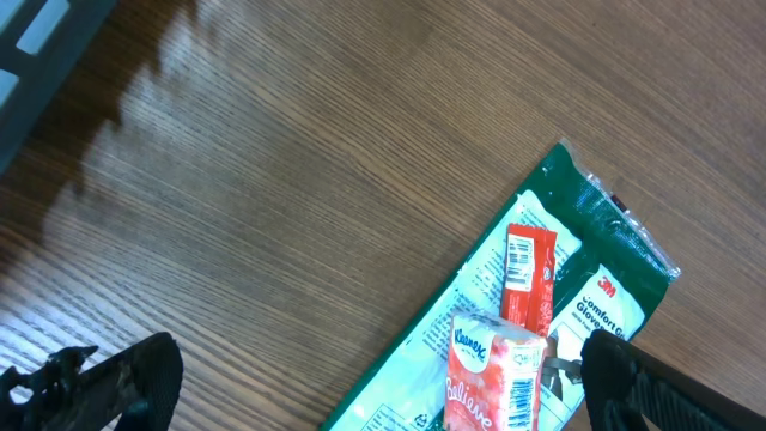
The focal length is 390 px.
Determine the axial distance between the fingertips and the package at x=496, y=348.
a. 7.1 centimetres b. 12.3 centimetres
a
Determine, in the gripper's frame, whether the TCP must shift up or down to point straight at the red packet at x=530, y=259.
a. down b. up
a
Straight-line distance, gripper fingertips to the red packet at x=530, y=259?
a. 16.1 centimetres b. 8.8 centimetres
a
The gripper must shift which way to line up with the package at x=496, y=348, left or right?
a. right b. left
a
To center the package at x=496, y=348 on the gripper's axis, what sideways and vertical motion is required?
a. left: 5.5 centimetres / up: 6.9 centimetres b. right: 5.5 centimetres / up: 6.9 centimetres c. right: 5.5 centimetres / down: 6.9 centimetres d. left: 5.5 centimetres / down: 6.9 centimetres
c
